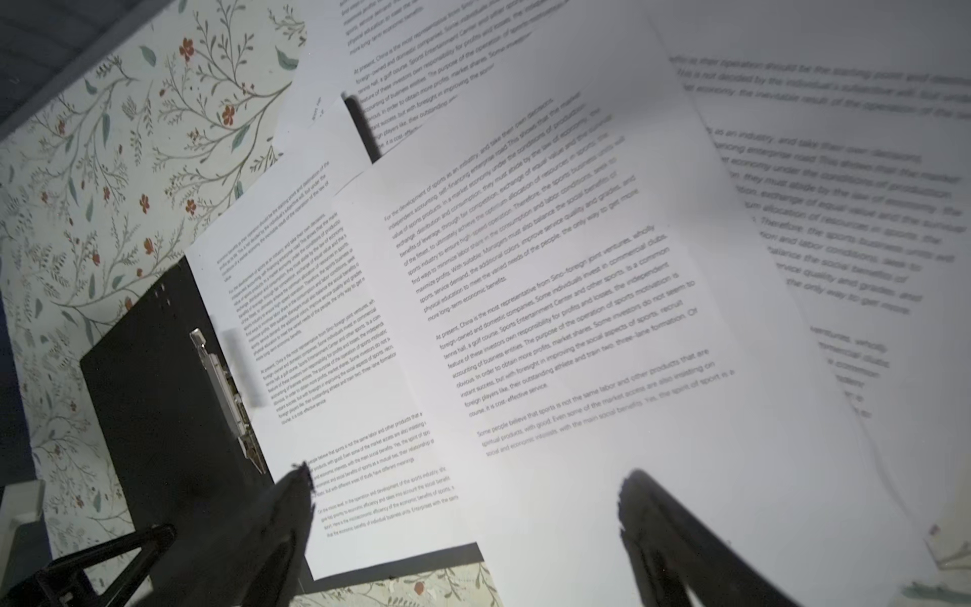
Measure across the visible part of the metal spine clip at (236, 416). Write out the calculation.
Real size ≈ 13.7 cm
Edge pixels: (200, 331), (260, 473)
Size in the image = √((260 − 200)² + (473 − 331)²) = 154 px
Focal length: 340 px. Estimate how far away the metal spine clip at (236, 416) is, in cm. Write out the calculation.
Distance = focal length × real size ÷ size in the image = 340 × 13.7 ÷ 154 = 30.2 cm
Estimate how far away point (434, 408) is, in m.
0.233
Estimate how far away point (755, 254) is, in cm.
16.0
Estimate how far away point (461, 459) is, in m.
0.229
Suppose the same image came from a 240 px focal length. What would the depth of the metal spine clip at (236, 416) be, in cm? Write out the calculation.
Distance = focal length × real size ÷ size in the image = 240 × 13.7 ÷ 154 = 21.4 cm
